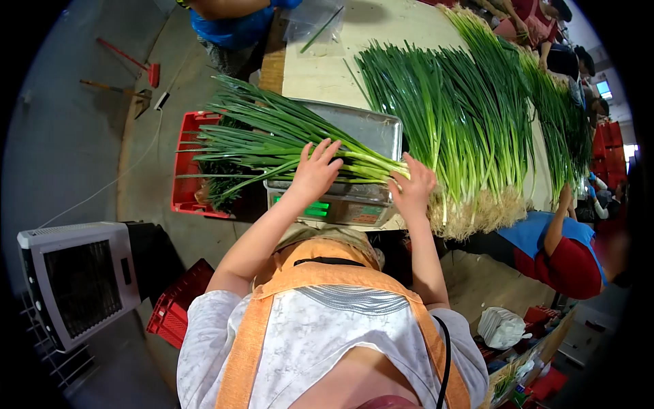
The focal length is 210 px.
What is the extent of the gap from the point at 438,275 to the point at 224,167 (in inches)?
37.20

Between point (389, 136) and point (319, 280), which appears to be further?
point (389, 136)

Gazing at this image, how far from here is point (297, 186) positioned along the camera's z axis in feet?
1.368

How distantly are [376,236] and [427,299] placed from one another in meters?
1.074

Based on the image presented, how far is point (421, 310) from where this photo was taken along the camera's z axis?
230 mm

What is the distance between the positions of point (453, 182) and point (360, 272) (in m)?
0.530

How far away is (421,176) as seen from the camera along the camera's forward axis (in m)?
0.415

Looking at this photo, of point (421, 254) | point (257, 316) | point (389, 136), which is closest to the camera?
point (257, 316)

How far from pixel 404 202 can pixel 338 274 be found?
9.43 inches

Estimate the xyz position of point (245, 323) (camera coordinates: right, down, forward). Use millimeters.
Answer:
(-84, 133, 193)

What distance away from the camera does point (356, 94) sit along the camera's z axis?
651 mm

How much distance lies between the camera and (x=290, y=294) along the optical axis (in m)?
0.227

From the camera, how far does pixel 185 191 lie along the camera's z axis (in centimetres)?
117.0

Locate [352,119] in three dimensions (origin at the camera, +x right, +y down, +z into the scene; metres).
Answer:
(0.078, -0.216, 0.516)

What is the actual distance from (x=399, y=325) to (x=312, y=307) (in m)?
0.106

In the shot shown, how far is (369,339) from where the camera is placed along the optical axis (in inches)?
7.91

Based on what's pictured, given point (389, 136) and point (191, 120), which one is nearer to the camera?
point (389, 136)

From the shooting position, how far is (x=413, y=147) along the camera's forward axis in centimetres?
61.7

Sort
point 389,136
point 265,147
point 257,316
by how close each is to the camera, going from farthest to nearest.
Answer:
point 389,136, point 265,147, point 257,316

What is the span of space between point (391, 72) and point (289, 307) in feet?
2.475

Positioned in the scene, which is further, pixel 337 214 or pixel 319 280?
pixel 337 214

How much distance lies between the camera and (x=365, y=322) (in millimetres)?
216

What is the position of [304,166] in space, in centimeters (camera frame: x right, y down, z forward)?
(-3.6, -7.5, 42.8)
